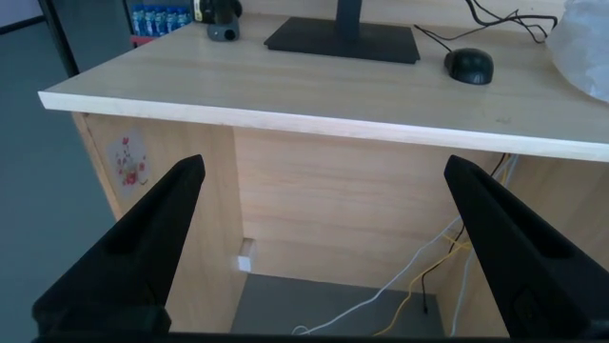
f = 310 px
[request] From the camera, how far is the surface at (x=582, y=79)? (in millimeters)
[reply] 358 millimeters
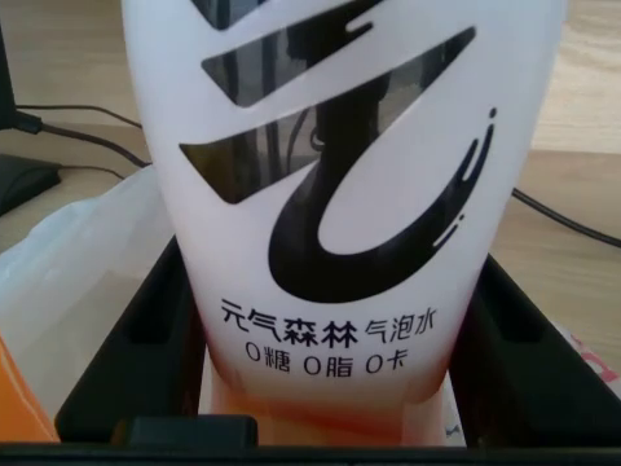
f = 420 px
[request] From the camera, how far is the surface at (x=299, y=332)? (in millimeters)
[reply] 74 millimeters
